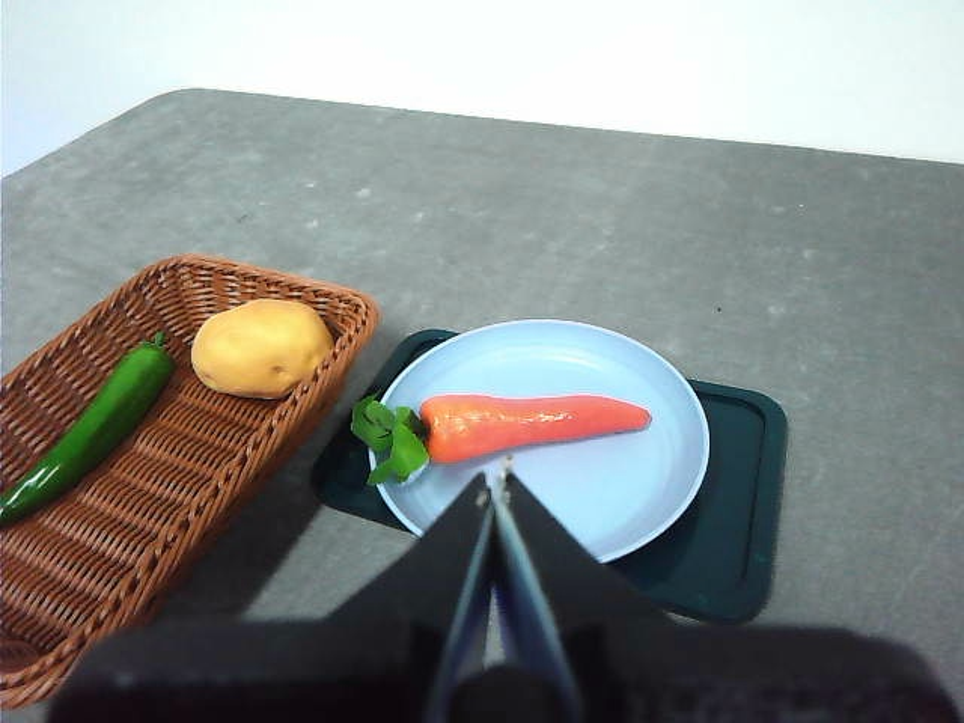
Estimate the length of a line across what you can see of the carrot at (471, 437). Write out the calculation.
Physical size ≈ 14.4 cm
Edges: (363, 440), (604, 434)
Apparent size = √((604 − 363)² + (440 − 434)²) = 241 px
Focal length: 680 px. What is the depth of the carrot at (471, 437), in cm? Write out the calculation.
Distance = focal length × physical size / apparent size = 680 × 14.4 / 241 = 40.6 cm
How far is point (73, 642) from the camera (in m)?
0.28
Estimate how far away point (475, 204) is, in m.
0.66
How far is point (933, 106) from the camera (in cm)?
62.1
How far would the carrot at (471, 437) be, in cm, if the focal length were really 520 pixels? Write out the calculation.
Distance = focal length × physical size / apparent size = 520 × 14.4 / 241 = 31.1 cm
